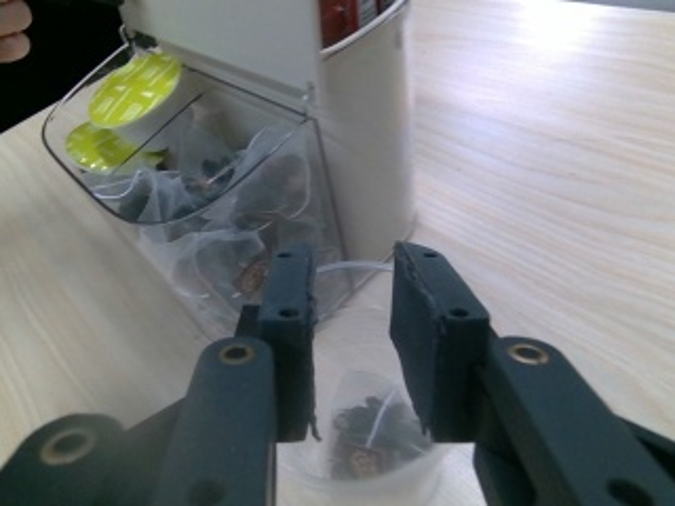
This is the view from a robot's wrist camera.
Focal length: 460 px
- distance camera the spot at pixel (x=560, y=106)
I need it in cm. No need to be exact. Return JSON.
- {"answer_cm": 34}
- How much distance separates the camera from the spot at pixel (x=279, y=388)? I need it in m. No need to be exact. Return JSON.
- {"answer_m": 0.08}
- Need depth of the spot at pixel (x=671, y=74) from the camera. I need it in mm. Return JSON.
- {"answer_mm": 336}
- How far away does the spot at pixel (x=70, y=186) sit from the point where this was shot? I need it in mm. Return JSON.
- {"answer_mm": 388}
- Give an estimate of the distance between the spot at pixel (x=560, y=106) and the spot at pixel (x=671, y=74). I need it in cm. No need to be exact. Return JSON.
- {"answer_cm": 8}
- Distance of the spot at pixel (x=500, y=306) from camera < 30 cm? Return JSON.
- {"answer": true}
